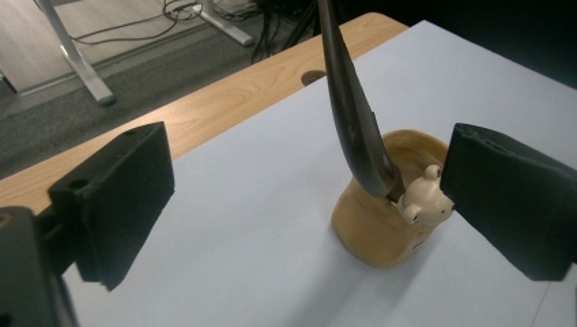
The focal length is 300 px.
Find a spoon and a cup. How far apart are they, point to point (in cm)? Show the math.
Spoon: pixel (354, 130), depth ≈ 7.2 cm
Cup: pixel (381, 225), depth ≈ 19.6 cm
Gap in the image plane ≈ 6.7 cm
Depth gap = 19.6 - 7.2 = 12.4 cm
Total distance = sqrt(gap in the image plane^2 + depth gap^2) = sqrt(6.7^2 + 12.4^2) = 14.1 cm
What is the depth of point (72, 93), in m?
1.280
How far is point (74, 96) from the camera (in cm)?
126.9
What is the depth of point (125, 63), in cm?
142.8
